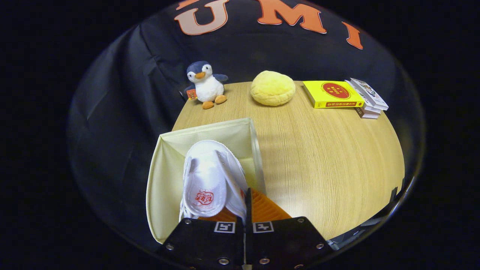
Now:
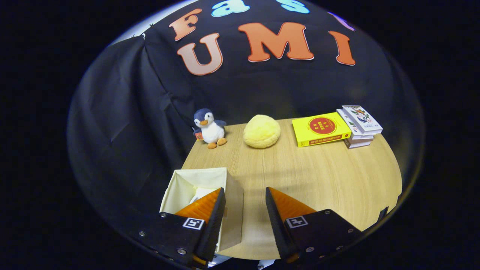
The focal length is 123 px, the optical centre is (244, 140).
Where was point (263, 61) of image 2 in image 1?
[274, 24]
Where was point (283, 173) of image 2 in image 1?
[305, 135]
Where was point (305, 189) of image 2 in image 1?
[332, 156]
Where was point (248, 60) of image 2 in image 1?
[257, 22]
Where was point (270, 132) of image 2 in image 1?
[287, 87]
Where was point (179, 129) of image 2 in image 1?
[164, 95]
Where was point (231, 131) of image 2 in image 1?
[230, 89]
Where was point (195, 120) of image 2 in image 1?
[189, 73]
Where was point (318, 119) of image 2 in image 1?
[331, 84]
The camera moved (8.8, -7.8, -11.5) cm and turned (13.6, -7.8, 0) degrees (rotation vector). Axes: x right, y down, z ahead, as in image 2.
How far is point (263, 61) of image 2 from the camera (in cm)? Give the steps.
Match in image 1: (274, 24)
Lens distortion: too large to triangulate
Depth ≈ 52.3 cm
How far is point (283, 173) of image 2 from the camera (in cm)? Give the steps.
Match in image 1: (305, 135)
Lens distortion: too large to triangulate
Depth ≈ 42.9 cm
